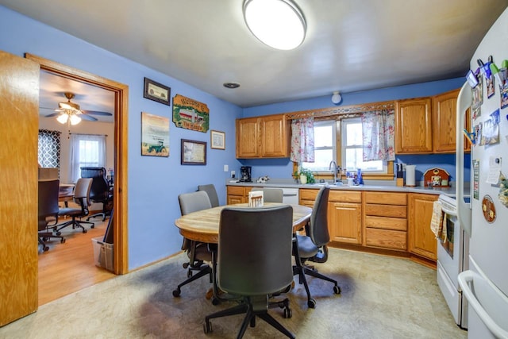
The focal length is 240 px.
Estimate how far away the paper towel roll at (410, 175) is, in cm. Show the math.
Opposite edges: (410, 164), (410, 186)
Physical size: about 29.3 cm
Size in pixels = 186 - 164 = 22 px
Depth = focal length * physical size / size in pixels = 240 * 29.3 / 22 = 319.6 cm
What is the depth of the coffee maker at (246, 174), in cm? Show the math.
Opposite edges: (245, 165), (245, 182)
Physical size: about 31.6 cm
Size in pixels = 182 - 165 = 17 px
Depth = focal length * physical size / size in pixels = 240 * 31.6 / 17 = 446.1 cm
